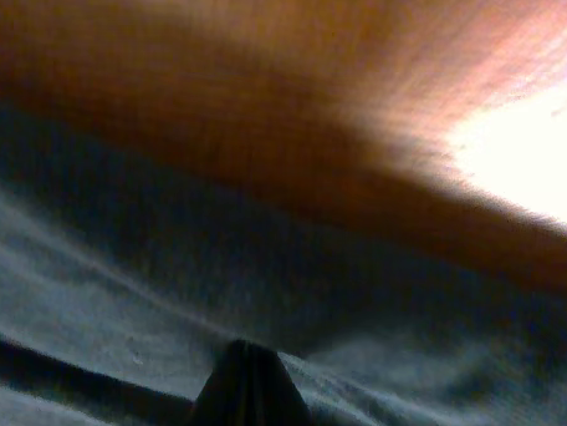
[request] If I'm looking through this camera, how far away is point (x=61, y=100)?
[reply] ~0.066 m.
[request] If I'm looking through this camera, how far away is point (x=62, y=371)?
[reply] ~0.118 m.
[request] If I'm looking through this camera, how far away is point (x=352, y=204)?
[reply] ~0.069 m.
